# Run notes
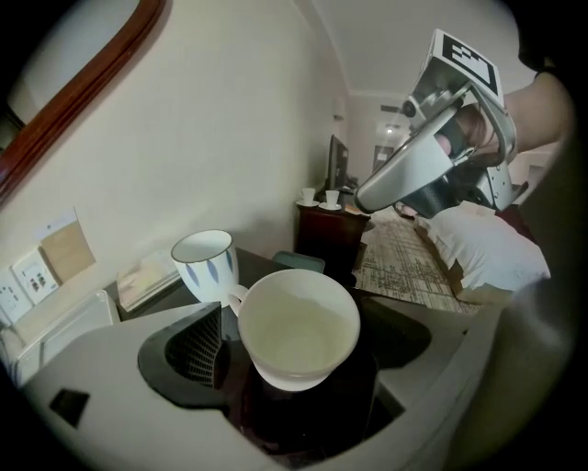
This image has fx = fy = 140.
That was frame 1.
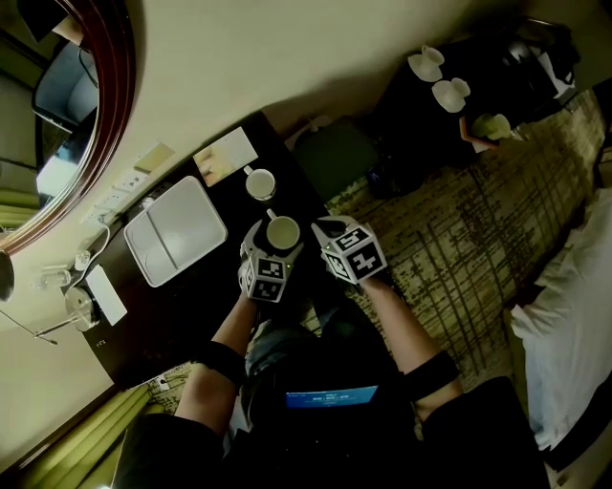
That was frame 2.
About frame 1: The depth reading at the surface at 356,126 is 243.7 cm.
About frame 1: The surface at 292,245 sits 103.1 cm from the camera.
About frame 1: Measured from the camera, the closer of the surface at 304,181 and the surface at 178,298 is the surface at 178,298.
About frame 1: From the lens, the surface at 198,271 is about 12.5 cm away.
